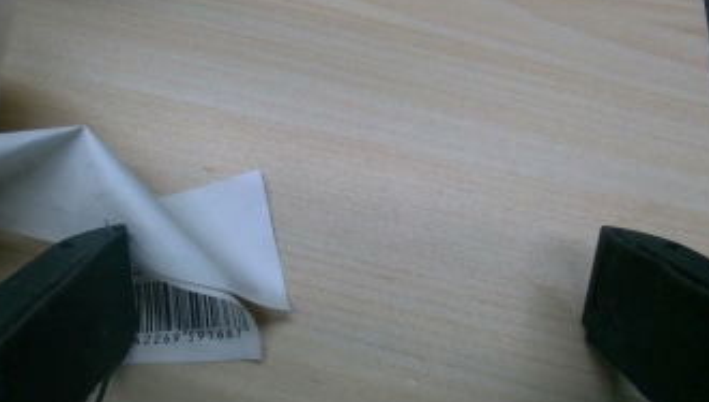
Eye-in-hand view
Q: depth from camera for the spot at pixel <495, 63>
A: 0.135 m
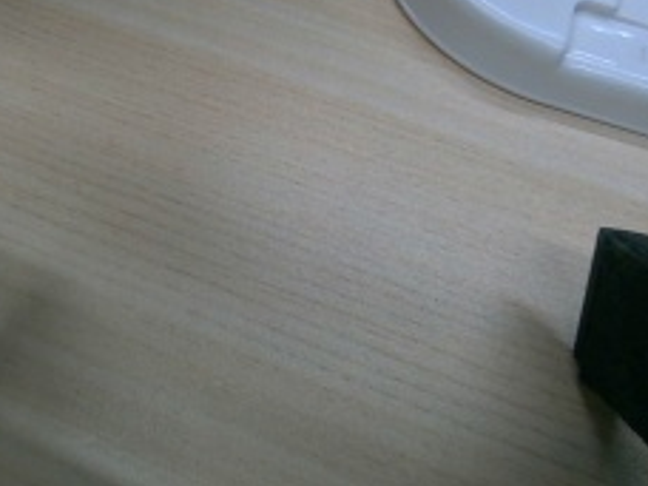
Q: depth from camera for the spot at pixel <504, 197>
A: 0.117 m
